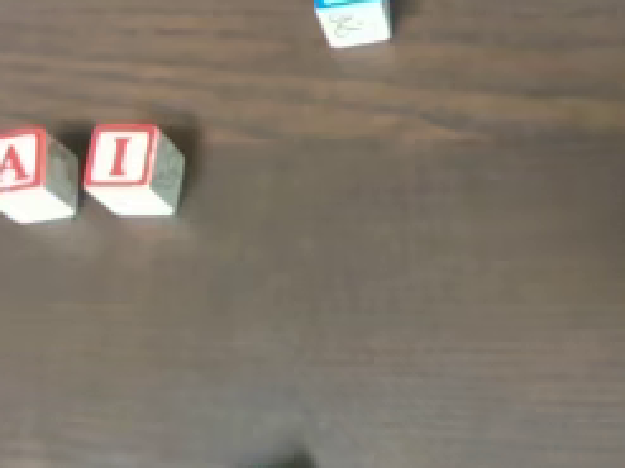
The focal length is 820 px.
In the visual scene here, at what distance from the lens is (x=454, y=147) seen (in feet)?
1.212

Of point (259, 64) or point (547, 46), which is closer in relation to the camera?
point (547, 46)

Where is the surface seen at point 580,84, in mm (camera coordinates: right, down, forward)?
(122, -68, 364)

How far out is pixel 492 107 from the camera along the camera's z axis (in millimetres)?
371

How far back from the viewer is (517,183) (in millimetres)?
356

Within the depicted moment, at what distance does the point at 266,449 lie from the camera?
34.3 cm

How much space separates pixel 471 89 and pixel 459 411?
0.148 meters

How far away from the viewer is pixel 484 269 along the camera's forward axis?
0.345 metres

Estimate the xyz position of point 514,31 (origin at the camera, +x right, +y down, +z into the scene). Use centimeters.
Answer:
(9.6, -9.5, 38.2)

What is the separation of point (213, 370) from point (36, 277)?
99 millimetres

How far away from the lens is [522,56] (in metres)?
0.377

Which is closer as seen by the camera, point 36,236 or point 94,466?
point 94,466

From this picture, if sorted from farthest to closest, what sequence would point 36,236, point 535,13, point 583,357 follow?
point 36,236 → point 535,13 → point 583,357

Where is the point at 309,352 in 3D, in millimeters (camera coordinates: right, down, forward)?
(0, 51, 353)

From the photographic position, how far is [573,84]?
36.5 cm

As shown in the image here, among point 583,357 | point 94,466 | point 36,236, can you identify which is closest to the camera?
point 583,357

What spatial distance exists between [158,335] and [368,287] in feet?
0.313

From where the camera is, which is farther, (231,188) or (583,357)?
(231,188)

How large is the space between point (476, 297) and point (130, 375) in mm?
155

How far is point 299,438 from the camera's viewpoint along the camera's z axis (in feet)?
1.117

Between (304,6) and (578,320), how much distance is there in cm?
20.4

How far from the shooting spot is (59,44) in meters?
0.446
